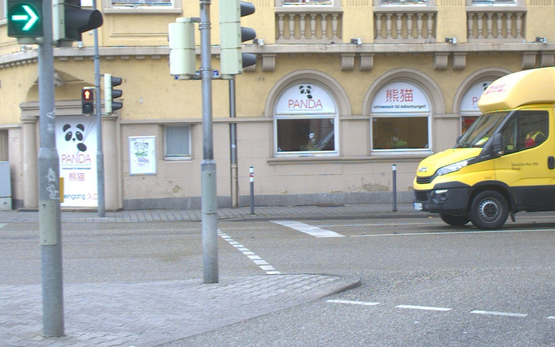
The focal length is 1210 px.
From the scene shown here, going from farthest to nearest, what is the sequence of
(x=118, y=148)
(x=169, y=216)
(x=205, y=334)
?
(x=118, y=148)
(x=169, y=216)
(x=205, y=334)

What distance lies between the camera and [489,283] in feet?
43.1

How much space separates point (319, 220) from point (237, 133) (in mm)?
4423

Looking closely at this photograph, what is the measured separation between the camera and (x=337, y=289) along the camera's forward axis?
40.2 ft

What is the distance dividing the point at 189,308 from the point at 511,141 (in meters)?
11.1

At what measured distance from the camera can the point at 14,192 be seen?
29.4m

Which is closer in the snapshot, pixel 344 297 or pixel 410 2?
pixel 344 297

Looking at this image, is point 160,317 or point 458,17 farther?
point 458,17

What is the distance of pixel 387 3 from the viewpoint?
28.6 m

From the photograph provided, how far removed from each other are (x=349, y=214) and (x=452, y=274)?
40.9ft

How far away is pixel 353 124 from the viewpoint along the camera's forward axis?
28.8m

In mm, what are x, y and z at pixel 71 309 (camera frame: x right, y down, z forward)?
(-1782, 1169, 10507)

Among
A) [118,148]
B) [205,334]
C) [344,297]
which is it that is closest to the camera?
[205,334]

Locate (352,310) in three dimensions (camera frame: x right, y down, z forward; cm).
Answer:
(68, 124, 1110)

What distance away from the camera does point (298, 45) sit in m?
28.2

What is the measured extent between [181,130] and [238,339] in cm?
1941

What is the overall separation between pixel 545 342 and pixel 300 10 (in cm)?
1956

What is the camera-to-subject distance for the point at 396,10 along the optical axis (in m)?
28.6

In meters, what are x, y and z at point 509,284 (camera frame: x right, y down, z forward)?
(2.50, 1.19, 13.10)

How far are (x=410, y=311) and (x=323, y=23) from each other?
59.3 ft

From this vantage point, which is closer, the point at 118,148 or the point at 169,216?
the point at 169,216

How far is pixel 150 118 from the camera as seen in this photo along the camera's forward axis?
28.1 m

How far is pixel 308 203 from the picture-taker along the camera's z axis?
28737mm
